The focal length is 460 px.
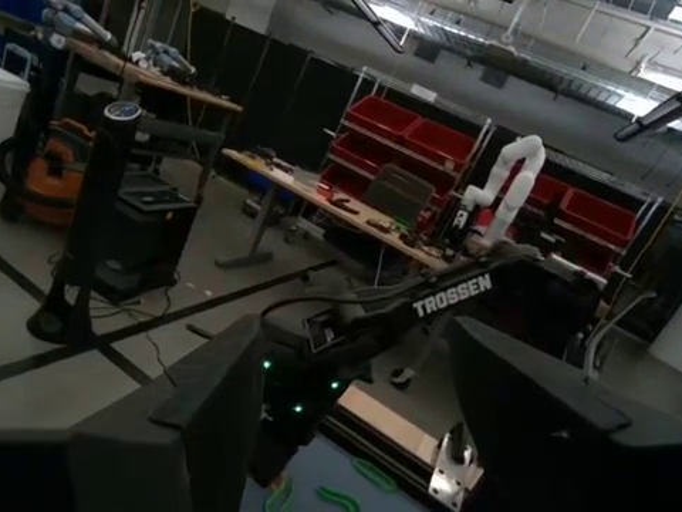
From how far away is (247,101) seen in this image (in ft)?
14.33

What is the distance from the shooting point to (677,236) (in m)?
4.64

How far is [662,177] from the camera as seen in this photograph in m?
4.54

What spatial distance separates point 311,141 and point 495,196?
2.15 meters

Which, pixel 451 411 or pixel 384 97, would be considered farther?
pixel 384 97

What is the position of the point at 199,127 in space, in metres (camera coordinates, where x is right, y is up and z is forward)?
(-1.179, 1.068, 3.769)

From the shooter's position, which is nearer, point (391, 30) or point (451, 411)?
point (451, 411)

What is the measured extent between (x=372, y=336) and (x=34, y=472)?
0.47m

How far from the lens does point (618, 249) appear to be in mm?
3642

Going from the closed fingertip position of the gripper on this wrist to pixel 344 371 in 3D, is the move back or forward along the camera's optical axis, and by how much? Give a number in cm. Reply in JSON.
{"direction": "forward", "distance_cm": 40.7}

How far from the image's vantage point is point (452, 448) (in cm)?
80.9

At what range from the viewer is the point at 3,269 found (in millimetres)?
2137

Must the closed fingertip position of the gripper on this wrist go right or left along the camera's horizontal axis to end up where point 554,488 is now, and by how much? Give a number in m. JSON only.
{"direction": "right", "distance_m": 0.027}

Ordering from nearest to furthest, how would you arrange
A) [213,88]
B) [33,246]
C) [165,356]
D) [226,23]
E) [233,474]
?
[233,474]
[165,356]
[33,246]
[213,88]
[226,23]

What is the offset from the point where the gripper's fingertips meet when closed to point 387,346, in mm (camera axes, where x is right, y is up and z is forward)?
(44, -78, 391)

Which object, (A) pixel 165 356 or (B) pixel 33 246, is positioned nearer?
(A) pixel 165 356

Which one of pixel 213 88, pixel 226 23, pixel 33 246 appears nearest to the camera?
pixel 33 246

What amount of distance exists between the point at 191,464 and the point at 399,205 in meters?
3.36

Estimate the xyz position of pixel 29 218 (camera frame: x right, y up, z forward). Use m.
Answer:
(-1.878, 0.226, 2.658)

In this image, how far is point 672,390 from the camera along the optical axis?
442.3 cm

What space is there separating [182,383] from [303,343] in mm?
442

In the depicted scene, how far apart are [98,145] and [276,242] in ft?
8.24

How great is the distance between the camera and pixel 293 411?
53.1 cm

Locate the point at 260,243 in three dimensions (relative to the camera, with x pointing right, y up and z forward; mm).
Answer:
(-699, 104, 3953)

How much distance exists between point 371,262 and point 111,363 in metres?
1.91

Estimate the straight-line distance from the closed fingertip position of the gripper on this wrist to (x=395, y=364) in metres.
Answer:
2.95

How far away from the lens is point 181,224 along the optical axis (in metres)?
2.48
